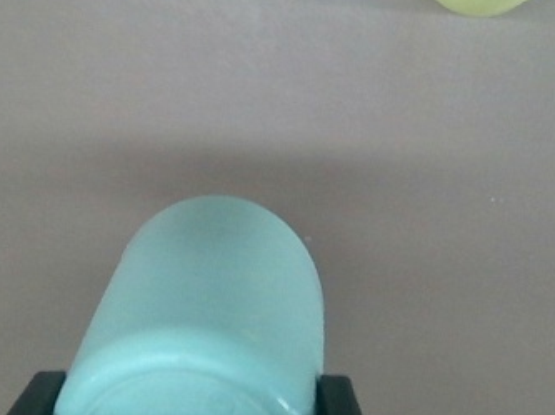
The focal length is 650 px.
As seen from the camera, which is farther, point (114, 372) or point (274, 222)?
point (274, 222)

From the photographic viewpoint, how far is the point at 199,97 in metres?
0.373

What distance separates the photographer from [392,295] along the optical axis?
398mm

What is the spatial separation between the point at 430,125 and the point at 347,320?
127 millimetres

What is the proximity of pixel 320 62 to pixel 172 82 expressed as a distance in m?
0.087

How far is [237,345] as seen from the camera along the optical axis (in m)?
0.130

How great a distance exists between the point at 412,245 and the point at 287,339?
0.259 meters

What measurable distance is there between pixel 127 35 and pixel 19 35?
0.064 m

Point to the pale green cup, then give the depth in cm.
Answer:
(195, 337), 12.9 cm

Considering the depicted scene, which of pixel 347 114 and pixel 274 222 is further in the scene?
pixel 347 114

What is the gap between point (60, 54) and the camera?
36.7cm

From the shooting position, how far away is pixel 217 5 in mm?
362

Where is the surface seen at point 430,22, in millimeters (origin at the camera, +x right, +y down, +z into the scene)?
(87, -105, 365)

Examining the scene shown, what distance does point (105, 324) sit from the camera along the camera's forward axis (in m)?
0.143

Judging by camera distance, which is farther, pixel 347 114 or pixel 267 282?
pixel 347 114

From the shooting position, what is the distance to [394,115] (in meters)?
0.376

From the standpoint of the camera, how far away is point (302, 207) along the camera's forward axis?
0.386 meters

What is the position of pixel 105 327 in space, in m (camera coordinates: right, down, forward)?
(-0.038, 0.026, 0.142)
